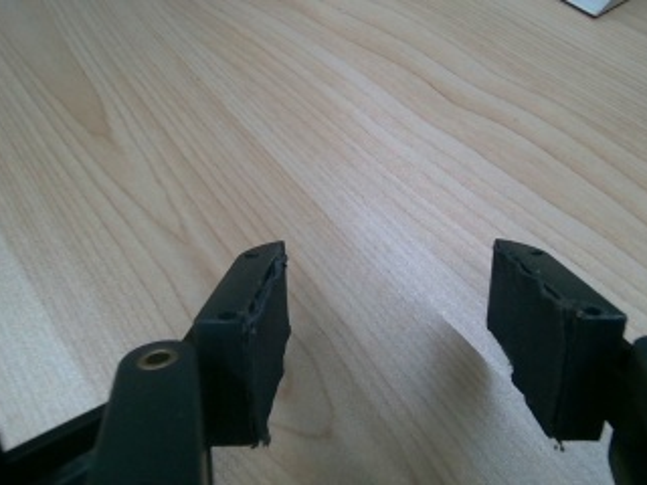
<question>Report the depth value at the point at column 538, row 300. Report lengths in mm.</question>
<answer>73 millimeters</answer>
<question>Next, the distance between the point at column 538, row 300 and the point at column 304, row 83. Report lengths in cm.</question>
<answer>12.6 centimeters</answer>
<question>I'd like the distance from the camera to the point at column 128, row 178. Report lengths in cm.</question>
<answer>14.2 centimeters</answer>
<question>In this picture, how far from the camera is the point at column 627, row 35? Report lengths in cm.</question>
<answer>18.8 centimeters</answer>
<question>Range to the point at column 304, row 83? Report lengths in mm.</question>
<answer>167 millimeters</answer>
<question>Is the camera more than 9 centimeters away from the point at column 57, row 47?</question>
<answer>yes</answer>
